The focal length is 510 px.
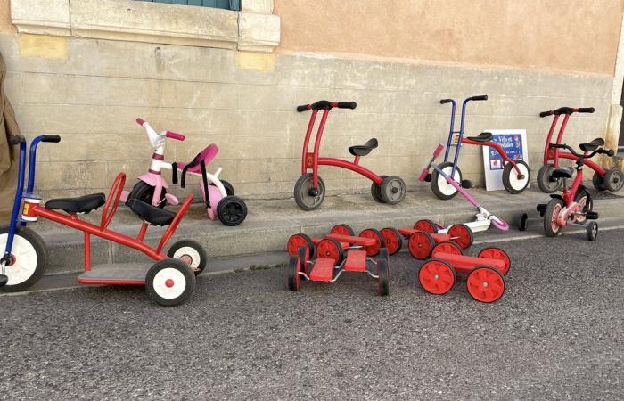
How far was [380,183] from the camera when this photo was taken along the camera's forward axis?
6.25 metres

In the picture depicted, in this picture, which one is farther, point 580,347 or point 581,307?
point 581,307

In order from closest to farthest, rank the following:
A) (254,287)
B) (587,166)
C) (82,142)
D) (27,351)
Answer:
1. (27,351)
2. (254,287)
3. (82,142)
4. (587,166)

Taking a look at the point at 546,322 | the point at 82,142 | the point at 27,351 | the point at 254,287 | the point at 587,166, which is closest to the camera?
the point at 27,351

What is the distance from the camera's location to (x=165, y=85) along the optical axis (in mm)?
5566

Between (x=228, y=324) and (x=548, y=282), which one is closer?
(x=228, y=324)

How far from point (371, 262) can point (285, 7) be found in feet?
10.8

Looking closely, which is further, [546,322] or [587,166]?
[587,166]

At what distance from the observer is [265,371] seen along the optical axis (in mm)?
2635

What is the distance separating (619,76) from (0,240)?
8936 mm

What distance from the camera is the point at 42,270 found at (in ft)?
11.7

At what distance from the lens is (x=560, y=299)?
3.71m

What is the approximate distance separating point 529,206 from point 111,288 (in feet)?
16.6

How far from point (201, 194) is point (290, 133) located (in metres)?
1.32

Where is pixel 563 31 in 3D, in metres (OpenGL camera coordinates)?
(3.84, 2.57, -7.77)

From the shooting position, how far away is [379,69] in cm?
664

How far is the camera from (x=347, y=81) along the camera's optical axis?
6.48 m

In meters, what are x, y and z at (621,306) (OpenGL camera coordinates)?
(2.18, -0.75, -3.59)

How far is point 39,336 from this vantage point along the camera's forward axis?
2953 mm

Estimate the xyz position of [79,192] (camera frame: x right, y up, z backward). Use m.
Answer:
(-2.47, 0.09, -5.43)

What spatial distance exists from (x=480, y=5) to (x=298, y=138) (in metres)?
3.29

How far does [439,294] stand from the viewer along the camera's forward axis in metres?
3.74

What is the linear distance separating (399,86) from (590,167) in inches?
134
